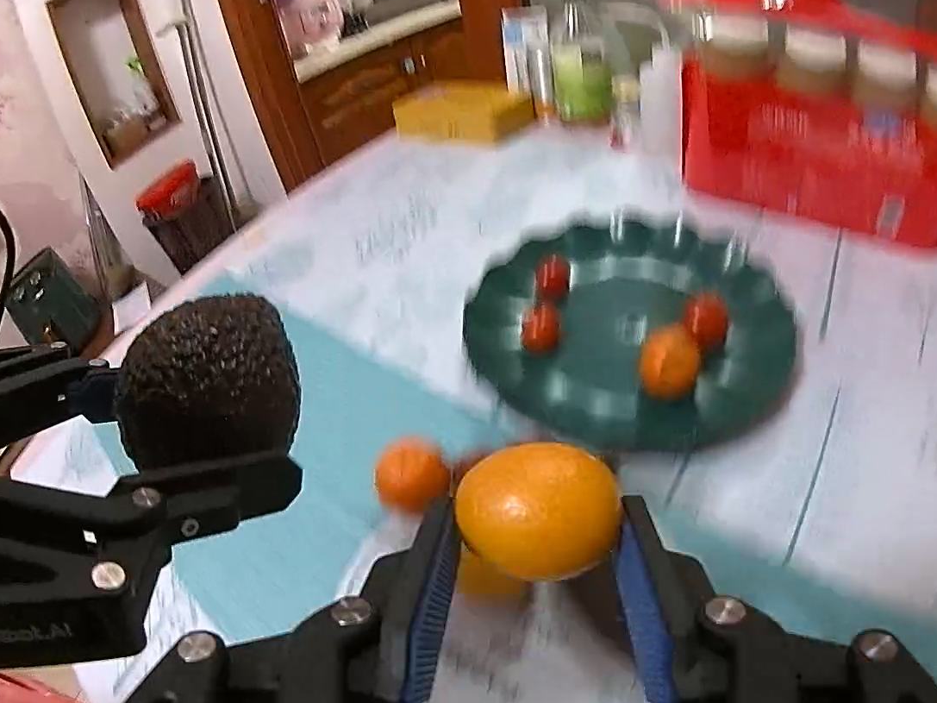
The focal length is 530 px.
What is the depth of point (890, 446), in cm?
29.5
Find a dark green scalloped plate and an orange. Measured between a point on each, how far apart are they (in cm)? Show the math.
Dark green scalloped plate: pixel (636, 272), depth ≈ 42.5 cm
Orange: pixel (540, 505), depth ≈ 9.9 cm
Gap in the image plane ≈ 13.6 cm
Depth gap = 42.5 − 9.9 = 32.6 cm
Straight-line distance = √(gap in the image plane² + depth gap²) = √(13.6² + 32.6²) = 35.3 cm
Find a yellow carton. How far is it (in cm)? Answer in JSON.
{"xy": [445, 111], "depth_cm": 63.2}
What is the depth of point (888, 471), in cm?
28.3
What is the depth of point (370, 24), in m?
1.336
